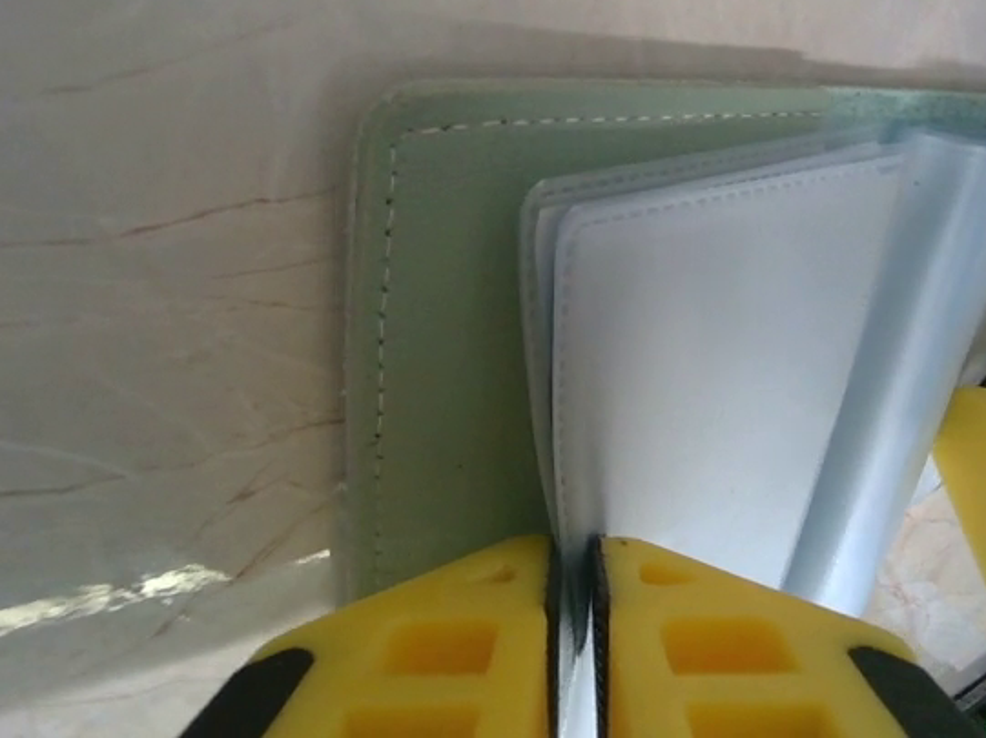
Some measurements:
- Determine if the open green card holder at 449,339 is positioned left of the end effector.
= yes
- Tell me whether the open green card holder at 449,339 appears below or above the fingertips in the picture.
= above
